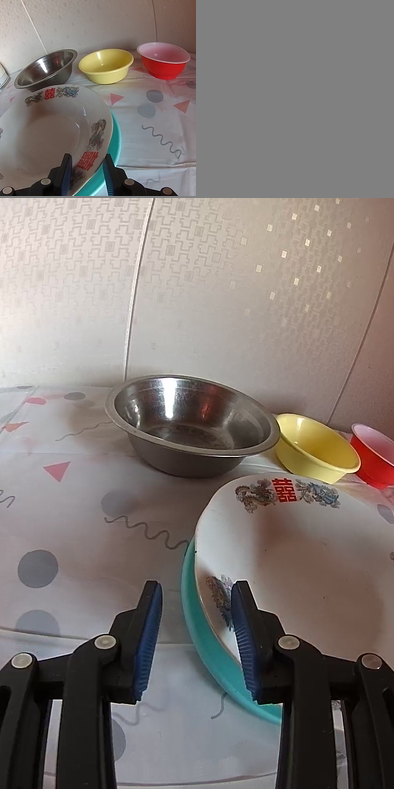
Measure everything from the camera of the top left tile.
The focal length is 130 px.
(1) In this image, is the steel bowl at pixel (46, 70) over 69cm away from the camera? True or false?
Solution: False
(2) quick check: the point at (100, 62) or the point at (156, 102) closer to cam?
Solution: Between the point at (100, 62) and the point at (156, 102), the one closer to the camera is the point at (156, 102).
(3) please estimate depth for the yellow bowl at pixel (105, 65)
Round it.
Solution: The yellow bowl at pixel (105, 65) sits 31cm from the camera.
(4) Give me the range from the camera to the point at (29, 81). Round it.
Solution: The z-distance from the camera to the point at (29, 81) is 32cm.
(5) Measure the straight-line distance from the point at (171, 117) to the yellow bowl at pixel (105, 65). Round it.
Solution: Going straight from the point at (171, 117) to the yellow bowl at pixel (105, 65) covers 19cm.
